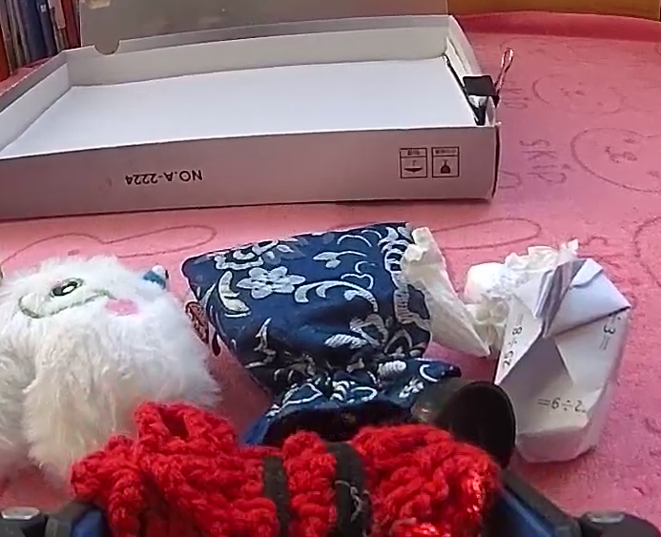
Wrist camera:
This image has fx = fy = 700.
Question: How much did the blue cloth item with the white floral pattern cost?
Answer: Can't tell from the photo

Question: Distance of the blue patterned roll at pixel (321,313) from the lens? In inches, please.
Answer: It's roughly 7.8 in from the lens.

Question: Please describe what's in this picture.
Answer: A red knitted item with dark stripes is in front of a fluffy white toy, a blue floral cloth item and crumpled white paper on a pink surface, with an open white box behind them.

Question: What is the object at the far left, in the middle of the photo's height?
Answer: A fluffy white plush toy

Question: Which one is closer to the lens, the spot at pixel (351,142) or the red knitted roll at pixel (283,523), in this image?
Answer: Pretty sure it's the red knitted roll at pixel (283,523).

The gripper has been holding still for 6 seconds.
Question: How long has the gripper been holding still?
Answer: 6 seconds

